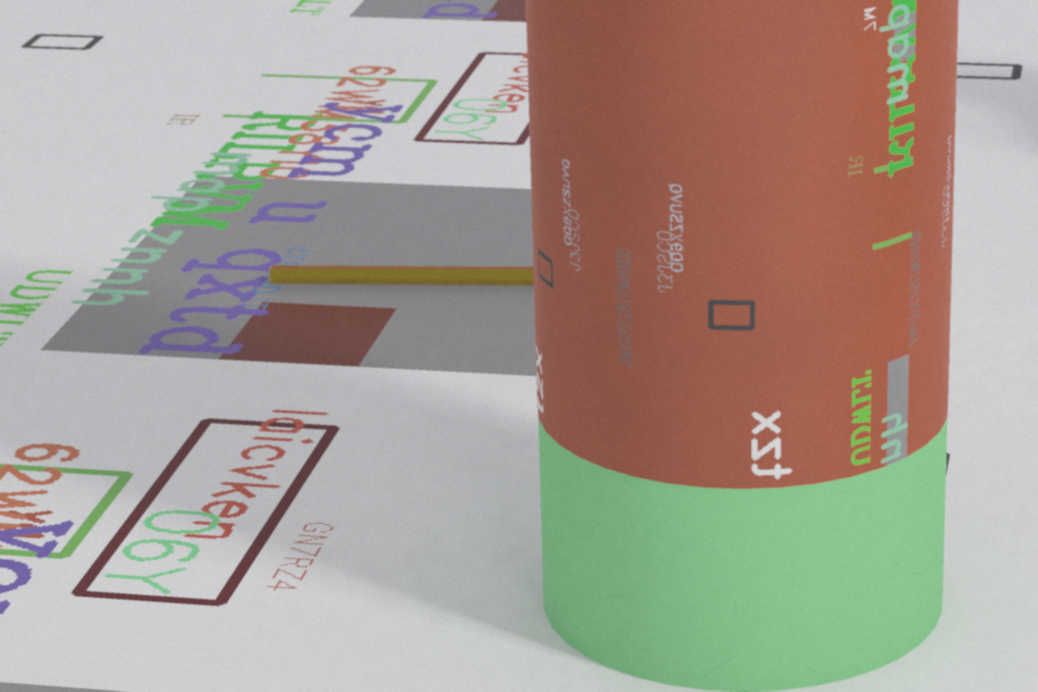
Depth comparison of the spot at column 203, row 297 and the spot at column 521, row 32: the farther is the spot at column 521, row 32.
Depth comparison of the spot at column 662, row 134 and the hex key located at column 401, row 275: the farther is the hex key located at column 401, row 275.
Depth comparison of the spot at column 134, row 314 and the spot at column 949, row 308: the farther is the spot at column 134, row 314.
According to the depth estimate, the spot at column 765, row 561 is 53.9 centimetres from the camera.
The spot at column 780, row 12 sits 50.2 centimetres from the camera.
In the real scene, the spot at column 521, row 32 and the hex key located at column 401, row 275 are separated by 22.0 centimetres, point to point.
